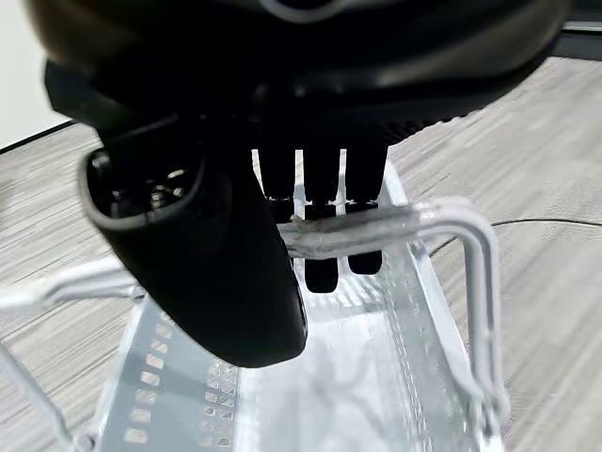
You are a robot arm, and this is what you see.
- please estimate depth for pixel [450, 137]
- Along the camera's viewing axis, pixel [450, 137] is 1280 millimeters out.
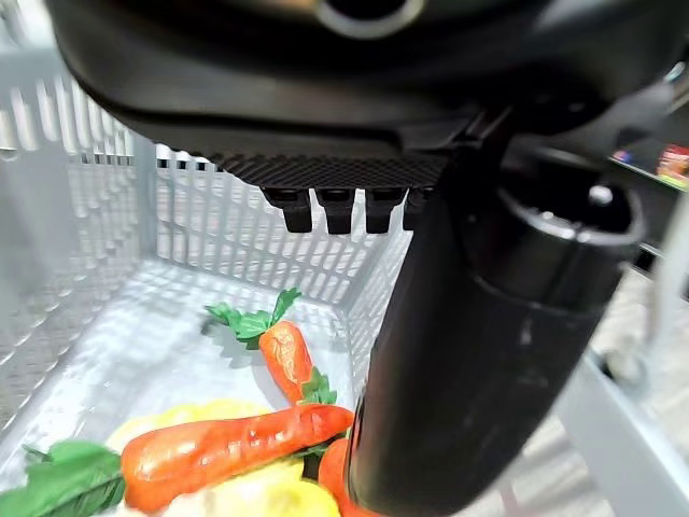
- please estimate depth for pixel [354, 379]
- Along the camera's viewing axis, pixel [354, 379] is 311 millimeters out.
